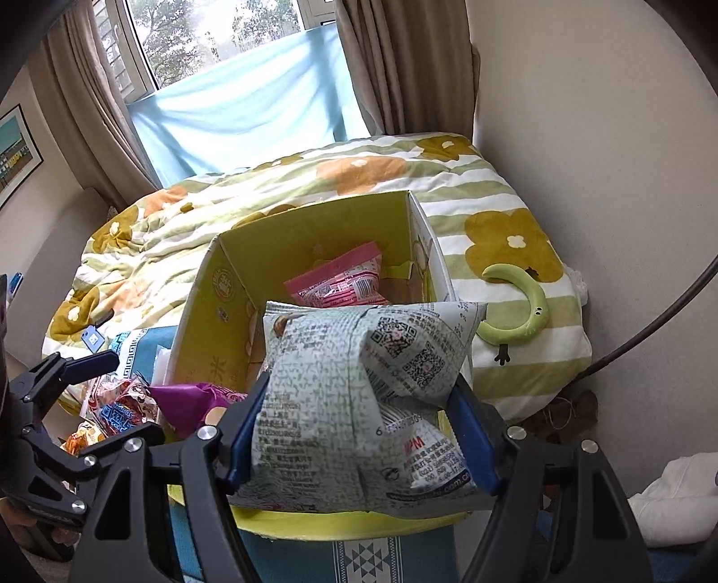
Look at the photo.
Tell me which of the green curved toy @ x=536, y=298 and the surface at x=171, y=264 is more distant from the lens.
The surface at x=171, y=264
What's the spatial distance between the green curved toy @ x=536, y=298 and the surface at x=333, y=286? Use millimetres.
417 mm
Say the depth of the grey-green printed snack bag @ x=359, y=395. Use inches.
3.1 in
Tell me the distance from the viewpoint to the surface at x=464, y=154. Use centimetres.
83.9 cm
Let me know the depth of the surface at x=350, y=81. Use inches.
38.8 in
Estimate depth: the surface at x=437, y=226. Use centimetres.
65.4 cm
